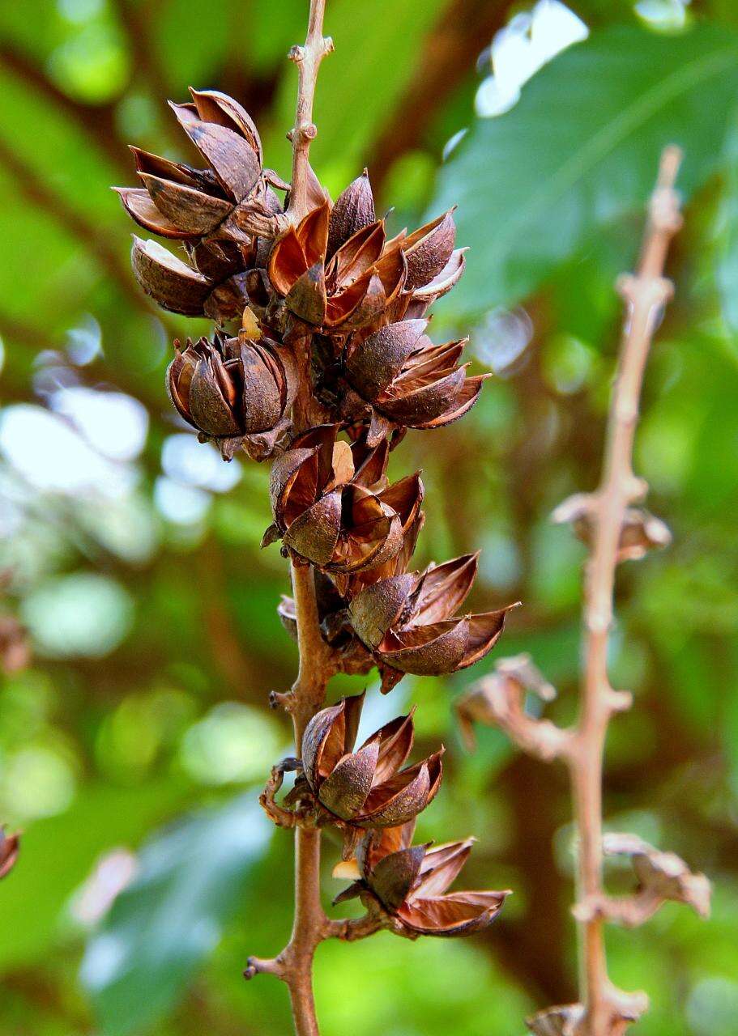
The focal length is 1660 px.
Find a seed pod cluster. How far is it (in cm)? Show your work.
Pixel: (327, 457)
Endpoints: (228, 96), (445, 929)
Apparent span = sqrt((445 - 228)^2 + (929 - 96)^2) = 861 px
Physical span ≈ 13.2 cm
Distance from the camera = focal length * physical span / apparent span = 1660 * 13.2 / 861 = 25.4 cm
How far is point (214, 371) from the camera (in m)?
0.246
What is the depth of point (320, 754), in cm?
24.6
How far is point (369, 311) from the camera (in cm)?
24.9
